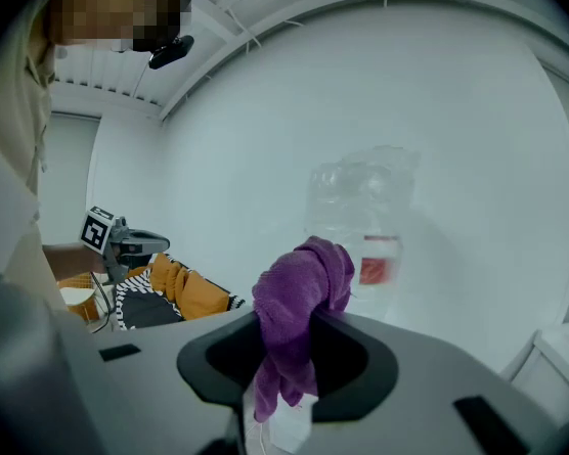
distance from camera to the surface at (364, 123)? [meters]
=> 0.546 m.
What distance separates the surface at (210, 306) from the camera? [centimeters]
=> 85.1 cm.
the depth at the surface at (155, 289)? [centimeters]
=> 132.8 cm.
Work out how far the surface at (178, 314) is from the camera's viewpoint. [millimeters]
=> 1047 mm.
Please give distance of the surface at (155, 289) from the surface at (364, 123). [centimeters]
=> 220.9 cm.
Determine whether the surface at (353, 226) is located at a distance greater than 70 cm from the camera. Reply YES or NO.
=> NO.
